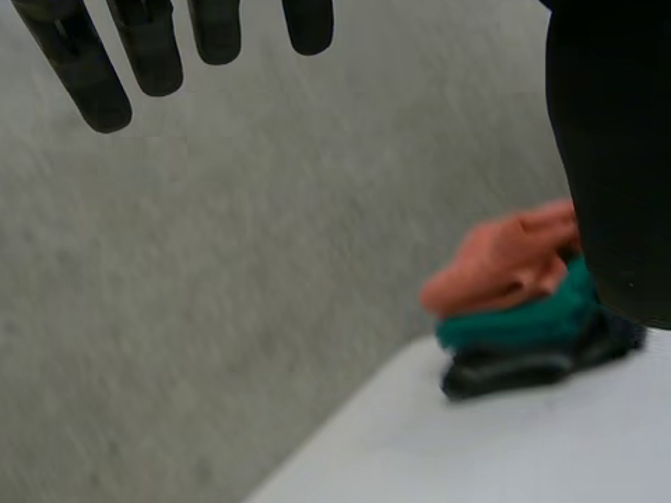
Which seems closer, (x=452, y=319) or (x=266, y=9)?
(x=452, y=319)

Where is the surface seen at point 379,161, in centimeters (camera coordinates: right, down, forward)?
(8.7, -18.0, 110.2)

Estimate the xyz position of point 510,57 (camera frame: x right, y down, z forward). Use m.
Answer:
(0.502, -0.556, 1.580)

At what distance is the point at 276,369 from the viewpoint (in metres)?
0.829

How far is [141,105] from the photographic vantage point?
31.69 inches

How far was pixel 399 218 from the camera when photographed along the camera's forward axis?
3.595 feet

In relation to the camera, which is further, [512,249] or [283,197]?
[283,197]

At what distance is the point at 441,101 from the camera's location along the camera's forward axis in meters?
1.300

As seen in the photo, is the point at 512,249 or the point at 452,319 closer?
the point at 512,249

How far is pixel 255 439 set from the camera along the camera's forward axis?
0.775 meters

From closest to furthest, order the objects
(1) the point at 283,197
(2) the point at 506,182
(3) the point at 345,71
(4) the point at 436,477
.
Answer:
(4) the point at 436,477
(1) the point at 283,197
(3) the point at 345,71
(2) the point at 506,182

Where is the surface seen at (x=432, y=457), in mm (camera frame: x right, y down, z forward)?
(103, 220, 585)

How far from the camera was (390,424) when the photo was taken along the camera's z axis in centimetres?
72.6

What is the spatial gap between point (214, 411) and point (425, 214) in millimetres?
613

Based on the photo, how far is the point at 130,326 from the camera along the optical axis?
708mm

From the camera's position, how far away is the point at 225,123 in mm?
892

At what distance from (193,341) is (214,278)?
10.0 centimetres

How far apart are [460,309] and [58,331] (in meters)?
0.490

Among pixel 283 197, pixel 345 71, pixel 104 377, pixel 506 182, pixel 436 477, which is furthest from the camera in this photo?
pixel 506 182

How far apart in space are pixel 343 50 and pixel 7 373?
849 mm

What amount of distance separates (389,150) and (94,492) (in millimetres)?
805

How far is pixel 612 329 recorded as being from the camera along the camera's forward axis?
54.8cm

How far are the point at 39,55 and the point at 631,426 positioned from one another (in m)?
0.816
